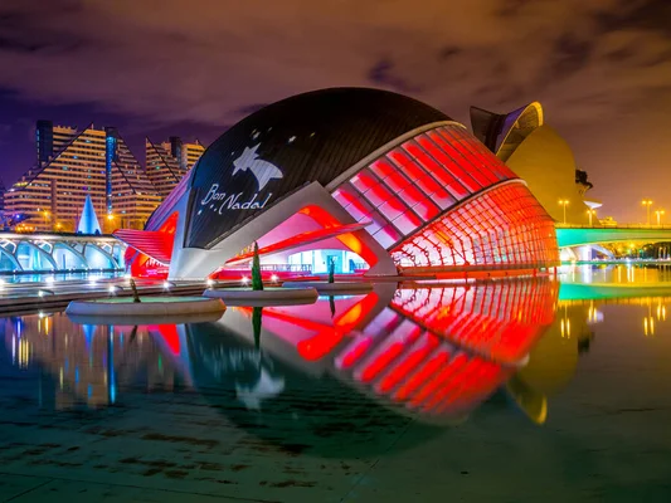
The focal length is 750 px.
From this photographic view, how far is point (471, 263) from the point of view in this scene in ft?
161

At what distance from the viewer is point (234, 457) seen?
609 centimetres

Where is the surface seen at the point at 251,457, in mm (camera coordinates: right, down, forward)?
(-688, 1680, 6091)

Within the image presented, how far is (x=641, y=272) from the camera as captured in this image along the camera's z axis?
6603 cm

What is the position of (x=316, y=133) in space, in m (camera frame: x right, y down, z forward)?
(-1.13, -7.05, 44.64)

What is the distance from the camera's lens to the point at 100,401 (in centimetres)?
846

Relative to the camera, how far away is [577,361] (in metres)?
11.2

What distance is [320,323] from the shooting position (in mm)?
17412

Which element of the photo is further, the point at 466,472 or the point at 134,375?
the point at 134,375

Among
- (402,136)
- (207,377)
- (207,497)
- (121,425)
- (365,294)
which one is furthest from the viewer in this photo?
(402,136)

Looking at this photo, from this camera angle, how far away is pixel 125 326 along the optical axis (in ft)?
56.7

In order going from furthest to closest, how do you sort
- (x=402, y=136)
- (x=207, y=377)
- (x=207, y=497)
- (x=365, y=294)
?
(x=402, y=136), (x=365, y=294), (x=207, y=377), (x=207, y=497)

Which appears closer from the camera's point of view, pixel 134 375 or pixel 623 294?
pixel 134 375

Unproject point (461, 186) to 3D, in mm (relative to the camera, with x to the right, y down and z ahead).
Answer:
(7799, -4018, 46061)

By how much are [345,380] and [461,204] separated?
120 ft

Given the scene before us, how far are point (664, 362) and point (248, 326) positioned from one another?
9.09m

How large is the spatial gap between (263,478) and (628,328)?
12653mm

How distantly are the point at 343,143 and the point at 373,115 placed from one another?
3742 mm

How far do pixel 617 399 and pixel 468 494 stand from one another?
3881 millimetres

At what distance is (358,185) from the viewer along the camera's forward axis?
43.2m

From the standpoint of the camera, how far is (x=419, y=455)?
239 inches

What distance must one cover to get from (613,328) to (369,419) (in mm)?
10396

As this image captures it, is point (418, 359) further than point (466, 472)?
Yes
